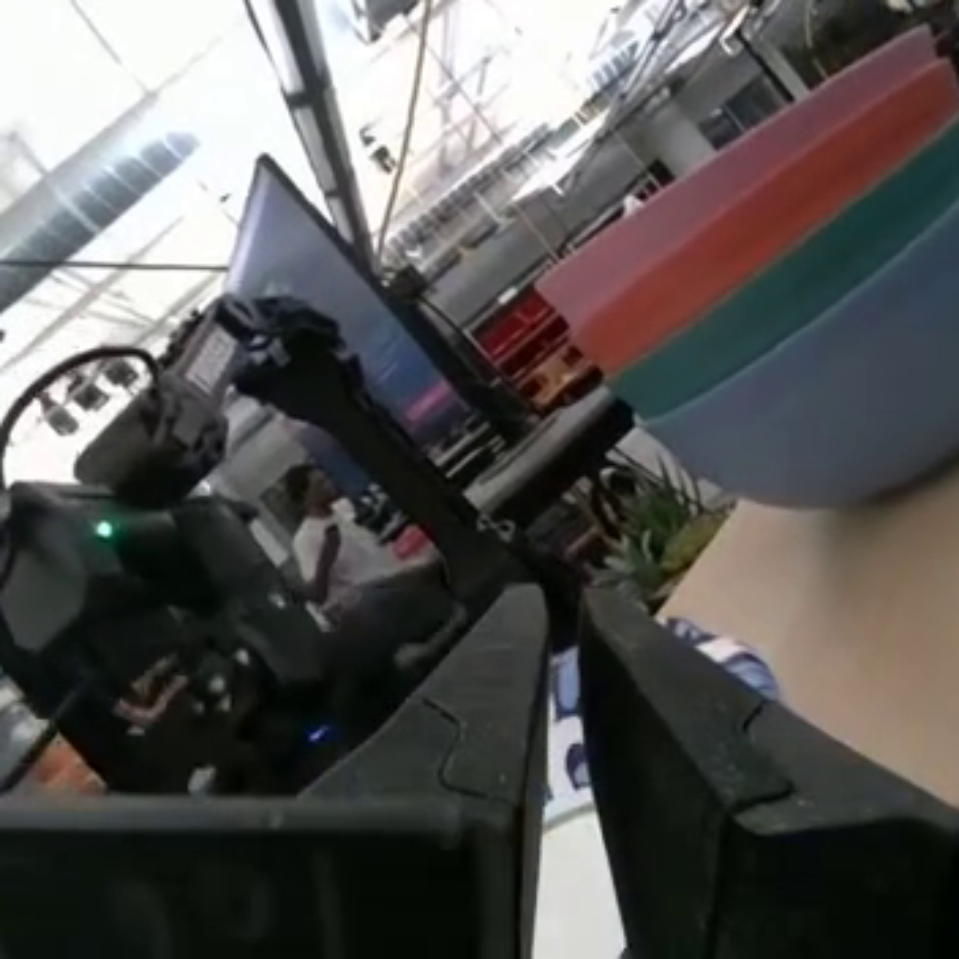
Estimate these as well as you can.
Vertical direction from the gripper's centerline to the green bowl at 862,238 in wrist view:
up
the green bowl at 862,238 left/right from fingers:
right by 94 mm
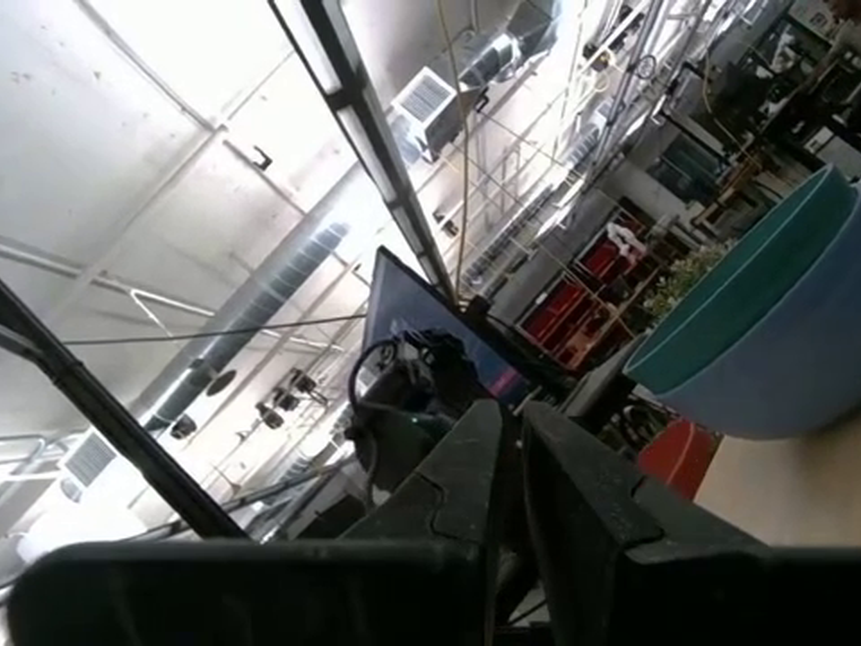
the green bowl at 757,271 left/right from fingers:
right by 121 mm
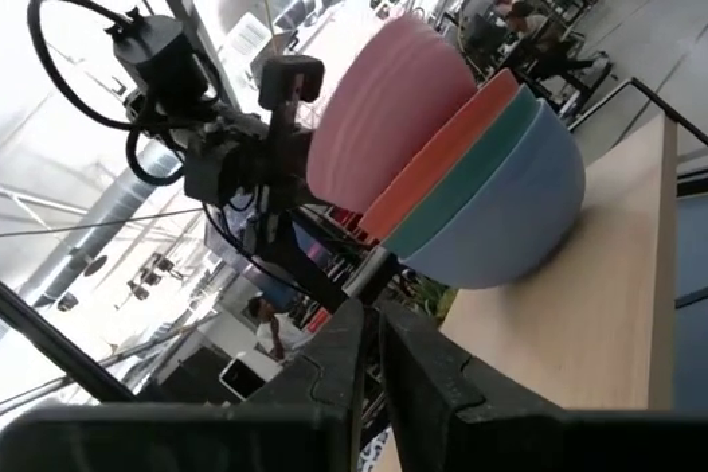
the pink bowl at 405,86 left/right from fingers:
right by 34 mm
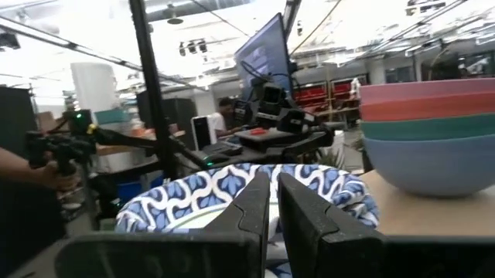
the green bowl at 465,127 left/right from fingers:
right by 184 mm
